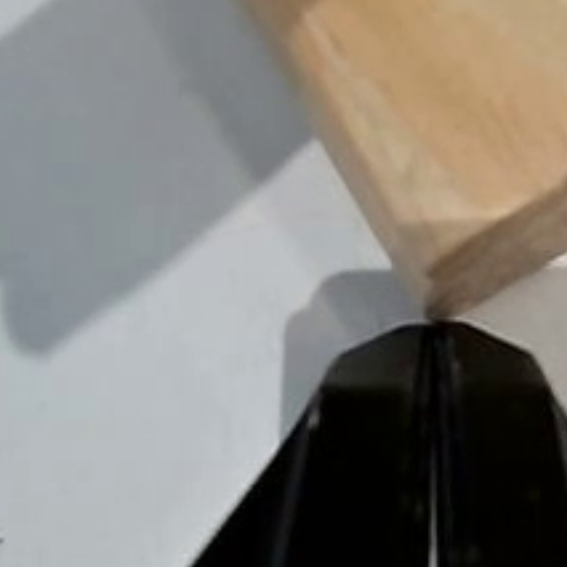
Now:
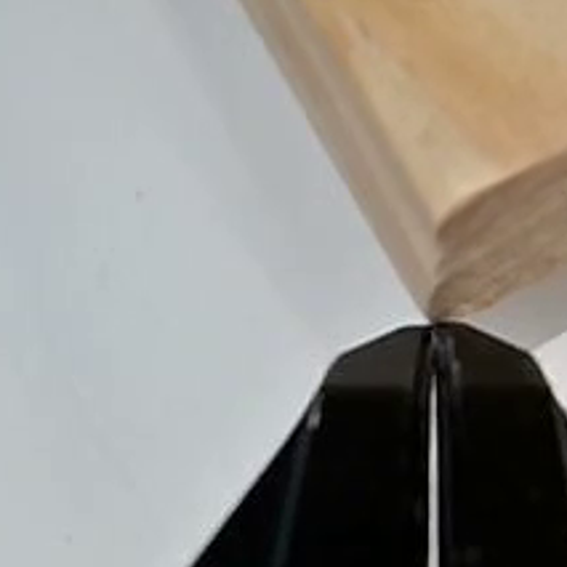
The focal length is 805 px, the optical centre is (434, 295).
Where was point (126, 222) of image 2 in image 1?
out of view
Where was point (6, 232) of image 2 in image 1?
out of view
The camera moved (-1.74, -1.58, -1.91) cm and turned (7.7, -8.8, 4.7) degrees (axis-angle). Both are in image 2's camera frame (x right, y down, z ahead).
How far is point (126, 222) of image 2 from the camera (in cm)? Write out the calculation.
Same point in image 1: out of view, so can't triangulate
Estimated depth ≈ 15.8 cm
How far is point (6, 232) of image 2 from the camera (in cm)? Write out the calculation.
Same point in image 1: out of view, so can't triangulate
Estimated depth ≈ 16.6 cm
